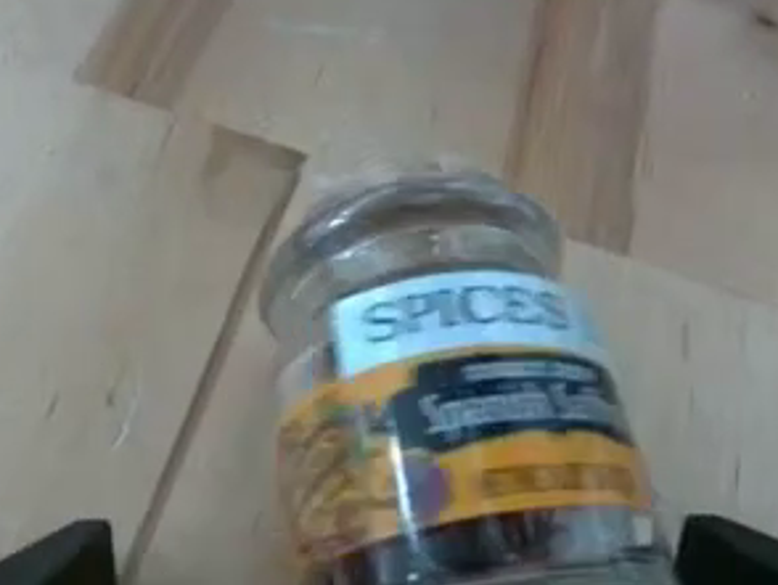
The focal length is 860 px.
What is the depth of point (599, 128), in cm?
15.9
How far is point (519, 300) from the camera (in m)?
0.089
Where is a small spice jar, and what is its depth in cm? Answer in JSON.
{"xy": [461, 477], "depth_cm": 8.0}
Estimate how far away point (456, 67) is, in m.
0.161
